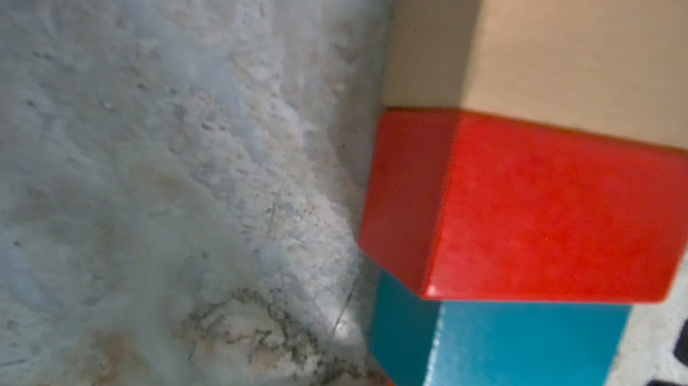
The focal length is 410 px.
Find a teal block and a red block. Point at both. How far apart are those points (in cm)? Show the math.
Teal block: at (465, 356), depth ≈ 8.0 cm
Red block: at (510, 210), depth ≈ 6.8 cm
Offset across the image ≈ 2.6 cm
Depth offset = 8.0 − 6.8 = 1.2 cm
Distance = √(offset across the image² + depth offset²) = √(2.6² + 1.2²) = 2.9 cm
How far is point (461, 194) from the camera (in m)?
0.065
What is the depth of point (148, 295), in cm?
8.5
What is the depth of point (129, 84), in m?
0.074
